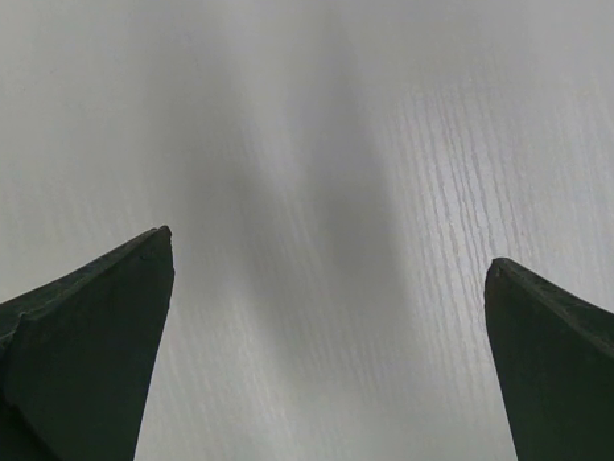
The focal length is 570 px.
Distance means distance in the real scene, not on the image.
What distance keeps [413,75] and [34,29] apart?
14.6 cm

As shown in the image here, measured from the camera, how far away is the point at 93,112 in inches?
8.70

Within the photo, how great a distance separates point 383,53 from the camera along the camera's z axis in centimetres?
21.5

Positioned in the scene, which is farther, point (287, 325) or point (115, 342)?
point (287, 325)

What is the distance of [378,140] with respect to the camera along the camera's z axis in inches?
8.59

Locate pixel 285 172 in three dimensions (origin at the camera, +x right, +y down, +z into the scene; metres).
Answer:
(-0.008, -0.023, 0.221)

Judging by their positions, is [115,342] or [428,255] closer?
[115,342]

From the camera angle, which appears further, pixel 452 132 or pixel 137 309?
pixel 452 132

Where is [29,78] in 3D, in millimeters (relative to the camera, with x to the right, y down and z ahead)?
(-106, -59, 221)

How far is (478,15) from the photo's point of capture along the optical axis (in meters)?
0.212

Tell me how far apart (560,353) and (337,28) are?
15.6cm

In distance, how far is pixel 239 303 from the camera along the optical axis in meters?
0.227

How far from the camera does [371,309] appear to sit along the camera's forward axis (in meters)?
0.225

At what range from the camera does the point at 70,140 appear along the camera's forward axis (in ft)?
0.730

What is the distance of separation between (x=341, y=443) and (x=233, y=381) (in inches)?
1.97

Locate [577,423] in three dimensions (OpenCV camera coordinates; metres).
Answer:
(0.044, 0.031, 0.092)

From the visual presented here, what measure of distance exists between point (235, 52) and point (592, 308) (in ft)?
0.528

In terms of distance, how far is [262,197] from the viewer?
222mm

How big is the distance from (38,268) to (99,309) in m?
0.137

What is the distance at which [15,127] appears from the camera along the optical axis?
0.731ft

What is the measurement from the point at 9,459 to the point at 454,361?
177 millimetres
